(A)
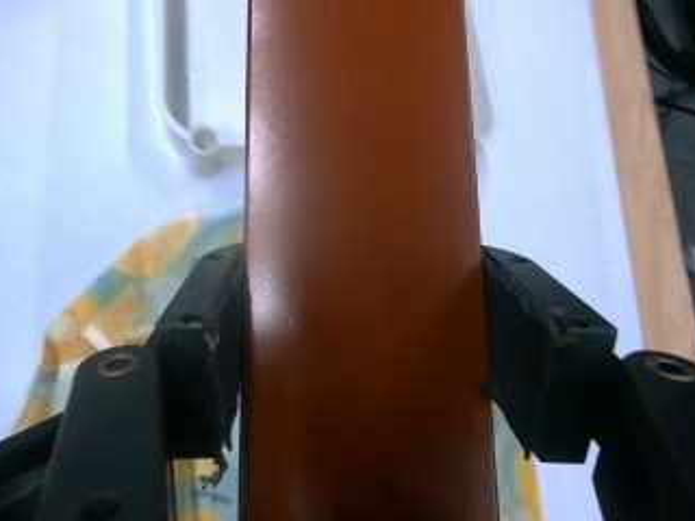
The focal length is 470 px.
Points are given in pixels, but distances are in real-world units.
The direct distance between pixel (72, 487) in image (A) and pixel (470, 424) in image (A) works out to 6.1 cm.
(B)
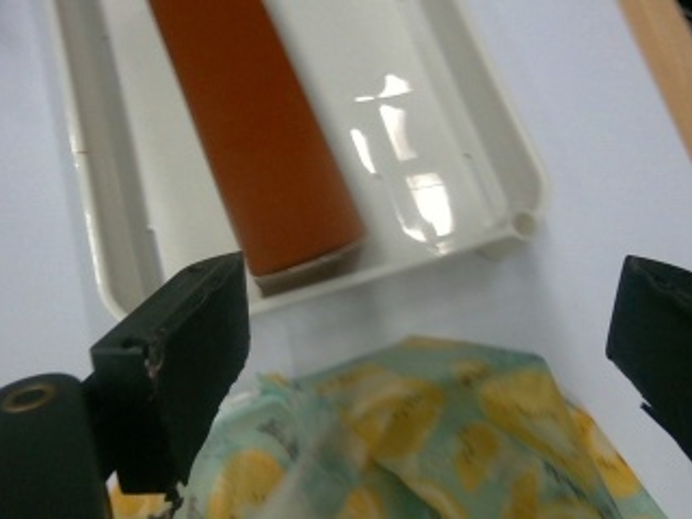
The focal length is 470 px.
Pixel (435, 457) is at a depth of 18.9 cm.
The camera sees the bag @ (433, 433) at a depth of 19.1 cm.
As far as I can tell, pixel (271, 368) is 22.5 cm from the camera.
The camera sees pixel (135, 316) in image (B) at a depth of 7.3 cm.
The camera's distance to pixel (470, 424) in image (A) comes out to 8.2 cm.
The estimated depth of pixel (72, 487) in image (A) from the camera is 4.5 cm.
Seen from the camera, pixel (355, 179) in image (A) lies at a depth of 8.7 cm.
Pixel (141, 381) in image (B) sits 6.5 cm from the camera.
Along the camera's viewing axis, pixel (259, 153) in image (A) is 8.7 cm out.
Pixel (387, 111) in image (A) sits 9.1 cm from the camera.
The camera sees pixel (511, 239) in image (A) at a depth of 34.3 cm.
